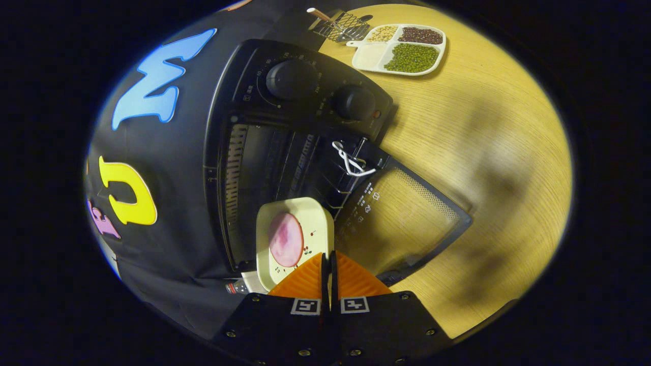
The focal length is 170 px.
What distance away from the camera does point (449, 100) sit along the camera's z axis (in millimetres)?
110

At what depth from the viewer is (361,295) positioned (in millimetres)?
75

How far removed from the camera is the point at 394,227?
155 millimetres

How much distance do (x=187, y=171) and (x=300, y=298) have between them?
1.540 ft

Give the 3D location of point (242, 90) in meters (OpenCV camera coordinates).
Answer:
(-0.056, -0.072, 0.078)

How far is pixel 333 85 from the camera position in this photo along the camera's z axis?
106 millimetres

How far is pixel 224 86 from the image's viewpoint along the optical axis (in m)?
0.070

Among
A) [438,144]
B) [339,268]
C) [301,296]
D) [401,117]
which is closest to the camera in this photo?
[301,296]

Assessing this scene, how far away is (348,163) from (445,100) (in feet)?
0.450

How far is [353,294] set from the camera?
0.249 feet

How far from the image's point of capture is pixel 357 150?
160 millimetres

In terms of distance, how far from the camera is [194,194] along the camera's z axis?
15.01 inches

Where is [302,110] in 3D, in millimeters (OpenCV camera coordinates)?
(-18, -66, 110)

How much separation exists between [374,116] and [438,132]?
2.83 inches

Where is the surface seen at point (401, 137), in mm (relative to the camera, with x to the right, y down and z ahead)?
(87, -65, 169)

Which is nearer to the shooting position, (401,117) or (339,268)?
(339,268)

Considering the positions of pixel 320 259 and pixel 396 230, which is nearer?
pixel 320 259

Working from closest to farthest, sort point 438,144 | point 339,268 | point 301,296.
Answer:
1. point 301,296
2. point 339,268
3. point 438,144

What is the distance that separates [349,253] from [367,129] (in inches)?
7.07

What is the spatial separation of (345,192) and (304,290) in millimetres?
112

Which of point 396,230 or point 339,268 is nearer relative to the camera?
point 339,268

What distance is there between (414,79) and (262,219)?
0.949ft

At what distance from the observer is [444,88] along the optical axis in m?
0.109
